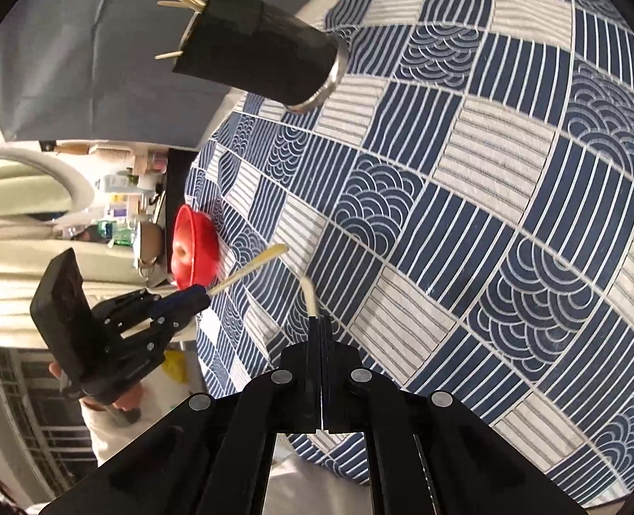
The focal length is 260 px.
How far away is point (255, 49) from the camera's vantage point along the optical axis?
0.529 feet

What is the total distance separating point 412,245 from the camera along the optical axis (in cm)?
18.1

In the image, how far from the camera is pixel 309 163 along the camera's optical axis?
25.6cm

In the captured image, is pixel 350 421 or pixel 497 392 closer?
pixel 350 421

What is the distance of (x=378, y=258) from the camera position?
0.663ft

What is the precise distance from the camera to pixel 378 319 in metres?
0.201

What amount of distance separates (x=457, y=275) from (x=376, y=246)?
69 millimetres

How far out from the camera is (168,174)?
1.949 feet

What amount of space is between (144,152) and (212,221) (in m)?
0.300

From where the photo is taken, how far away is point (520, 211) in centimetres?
12.5

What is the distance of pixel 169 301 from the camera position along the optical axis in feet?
0.718

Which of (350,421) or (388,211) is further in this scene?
(388,211)

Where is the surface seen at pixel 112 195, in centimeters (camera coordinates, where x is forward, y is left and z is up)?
(58.7, 60.6, 18.7)

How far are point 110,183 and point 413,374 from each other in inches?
29.85

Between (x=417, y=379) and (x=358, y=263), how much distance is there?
0.348 feet

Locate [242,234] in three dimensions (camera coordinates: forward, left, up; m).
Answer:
(0.351, 0.103, 0.032)

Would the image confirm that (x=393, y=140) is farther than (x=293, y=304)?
No
